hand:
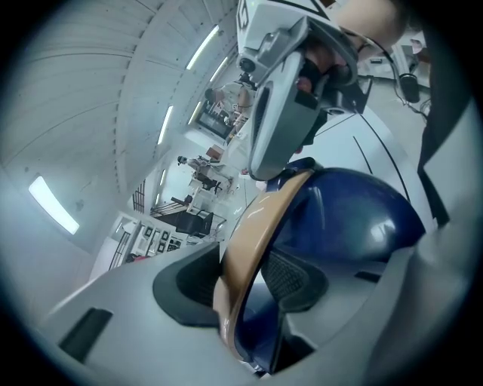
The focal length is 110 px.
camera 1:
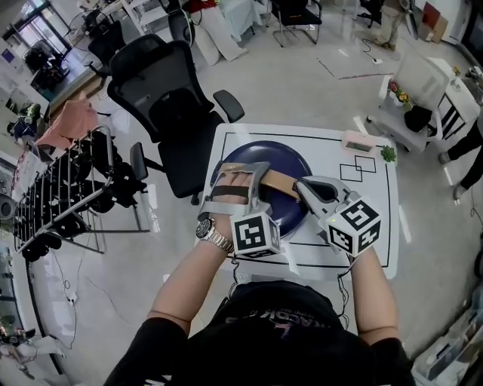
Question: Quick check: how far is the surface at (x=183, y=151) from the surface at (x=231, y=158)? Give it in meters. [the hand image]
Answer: 4.15 metres.

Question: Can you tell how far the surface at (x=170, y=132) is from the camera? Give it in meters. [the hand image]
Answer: 4.10 metres.

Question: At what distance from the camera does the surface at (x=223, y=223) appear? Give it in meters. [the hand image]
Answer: 2.67 metres.

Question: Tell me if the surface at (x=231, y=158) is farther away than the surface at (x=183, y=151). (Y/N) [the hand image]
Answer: N.

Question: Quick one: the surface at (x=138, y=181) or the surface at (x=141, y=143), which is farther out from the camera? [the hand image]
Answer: The surface at (x=138, y=181).

